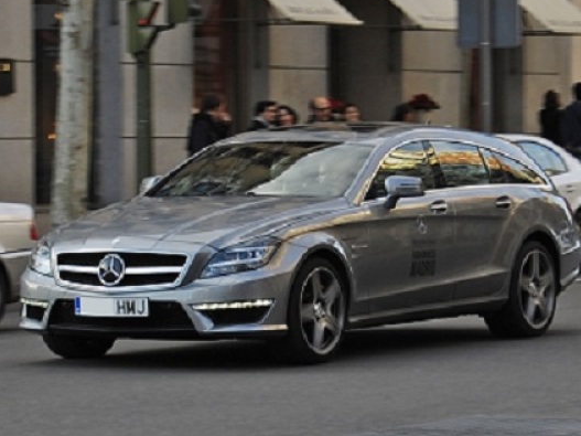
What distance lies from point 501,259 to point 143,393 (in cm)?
400

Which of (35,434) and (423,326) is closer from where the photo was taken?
(35,434)

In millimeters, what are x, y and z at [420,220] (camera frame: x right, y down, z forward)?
(823, 14, 15830)

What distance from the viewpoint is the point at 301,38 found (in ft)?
113

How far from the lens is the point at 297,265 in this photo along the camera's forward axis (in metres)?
14.6

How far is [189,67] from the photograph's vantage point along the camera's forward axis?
32.5 m

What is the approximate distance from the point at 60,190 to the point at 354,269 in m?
10.0

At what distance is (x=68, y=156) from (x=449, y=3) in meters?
12.5

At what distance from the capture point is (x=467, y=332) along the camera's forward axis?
17.6m

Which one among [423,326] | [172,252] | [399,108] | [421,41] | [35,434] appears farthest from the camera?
[421,41]

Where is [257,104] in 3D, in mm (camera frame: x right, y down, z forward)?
(-432, -1484, 32655)

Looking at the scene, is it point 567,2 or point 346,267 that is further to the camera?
point 567,2

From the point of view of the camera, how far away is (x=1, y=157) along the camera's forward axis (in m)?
29.4

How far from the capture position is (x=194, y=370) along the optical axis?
14692mm

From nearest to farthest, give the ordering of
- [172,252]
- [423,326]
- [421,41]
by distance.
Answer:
[172,252] → [423,326] → [421,41]

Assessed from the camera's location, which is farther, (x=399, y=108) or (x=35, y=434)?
(x=399, y=108)

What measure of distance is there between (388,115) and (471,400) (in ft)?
79.2

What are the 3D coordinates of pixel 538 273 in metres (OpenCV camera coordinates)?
(1.68, 0.37, 16.99)

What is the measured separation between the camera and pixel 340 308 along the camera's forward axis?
49.5 feet

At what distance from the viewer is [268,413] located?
1228 cm

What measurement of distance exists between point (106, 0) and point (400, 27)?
244 inches

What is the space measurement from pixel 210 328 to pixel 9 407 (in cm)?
194

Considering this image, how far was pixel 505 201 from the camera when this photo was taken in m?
16.7
